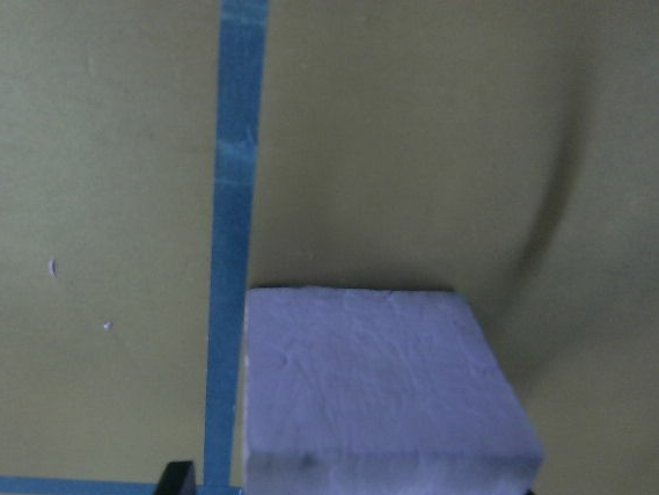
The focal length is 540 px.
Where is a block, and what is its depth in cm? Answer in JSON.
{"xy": [383, 406], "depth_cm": 11.4}
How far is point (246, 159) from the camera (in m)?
0.134
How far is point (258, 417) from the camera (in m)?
0.112
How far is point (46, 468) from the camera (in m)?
0.197
